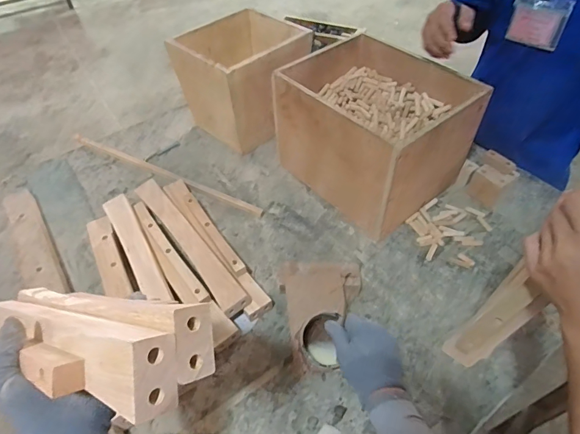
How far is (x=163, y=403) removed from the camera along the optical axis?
23.4 cm

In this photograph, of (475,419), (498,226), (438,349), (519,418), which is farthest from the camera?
(519,418)

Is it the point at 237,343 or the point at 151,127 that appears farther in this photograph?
the point at 151,127

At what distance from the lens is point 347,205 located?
30.77 inches

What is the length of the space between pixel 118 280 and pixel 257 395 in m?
0.306

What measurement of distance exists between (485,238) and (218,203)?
56.2 cm

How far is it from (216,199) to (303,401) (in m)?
0.465

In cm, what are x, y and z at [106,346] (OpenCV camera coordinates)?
(-11.8, 8.4, 24.9)

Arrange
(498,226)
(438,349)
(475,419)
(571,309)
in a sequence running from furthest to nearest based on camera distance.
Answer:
(498,226), (438,349), (475,419), (571,309)

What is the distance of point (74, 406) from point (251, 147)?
0.761 m

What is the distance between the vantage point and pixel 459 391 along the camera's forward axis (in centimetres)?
58.8

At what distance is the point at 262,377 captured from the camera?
610 mm

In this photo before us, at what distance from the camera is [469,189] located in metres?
0.853

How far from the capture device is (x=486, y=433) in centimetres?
117.8

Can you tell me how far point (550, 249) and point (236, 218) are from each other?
59.4 centimetres

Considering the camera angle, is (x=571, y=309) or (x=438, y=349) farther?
(x=438, y=349)

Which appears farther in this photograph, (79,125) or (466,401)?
(79,125)

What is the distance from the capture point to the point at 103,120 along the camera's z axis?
2446mm

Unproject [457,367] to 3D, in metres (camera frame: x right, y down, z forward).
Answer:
(0.266, 0.240, 0.612)

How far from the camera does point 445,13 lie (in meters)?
0.705

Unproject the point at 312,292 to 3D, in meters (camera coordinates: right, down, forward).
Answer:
(0.039, 0.129, 0.659)

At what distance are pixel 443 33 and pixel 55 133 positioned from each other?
2448 mm

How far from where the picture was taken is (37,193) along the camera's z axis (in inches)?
35.62
